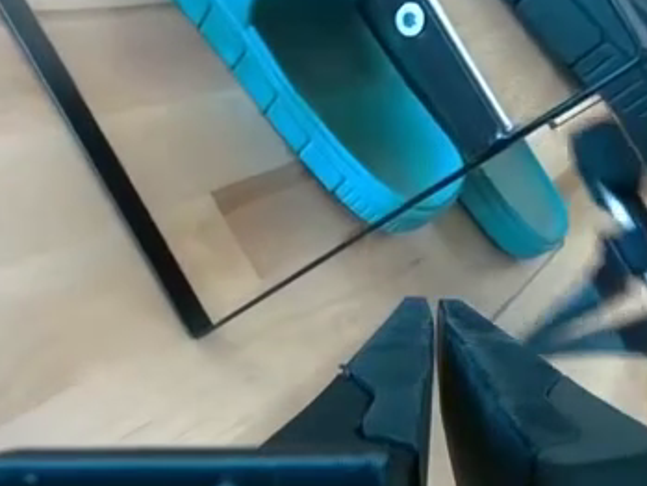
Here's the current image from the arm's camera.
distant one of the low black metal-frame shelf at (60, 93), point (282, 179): point (282, 179)
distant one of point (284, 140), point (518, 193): point (518, 193)
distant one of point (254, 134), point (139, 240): point (254, 134)
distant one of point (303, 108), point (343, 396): point (303, 108)
